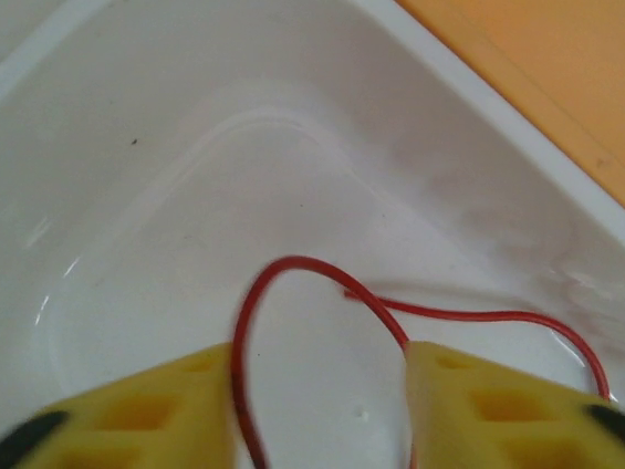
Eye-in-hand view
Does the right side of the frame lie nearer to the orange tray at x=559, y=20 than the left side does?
yes

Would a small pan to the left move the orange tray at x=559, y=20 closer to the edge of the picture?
yes

